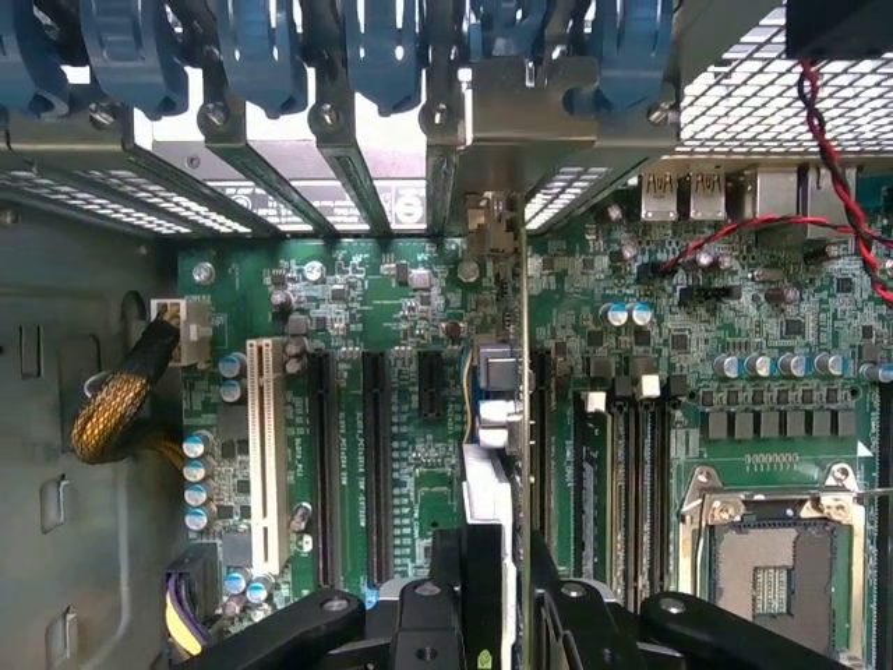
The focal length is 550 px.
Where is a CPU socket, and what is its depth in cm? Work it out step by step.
Location: (776, 557)
Edges: (678, 563), (864, 563)
Apparent size = 864 − 678 = 186 px
Actual size ≈ 7.7 cm
Distance = focal length × actual size ÷ apparent size = 550 × 7.7 ÷ 186 = 22.8 cm
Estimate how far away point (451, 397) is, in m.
0.213
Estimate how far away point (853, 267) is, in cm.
21.7
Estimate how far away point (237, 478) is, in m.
0.211
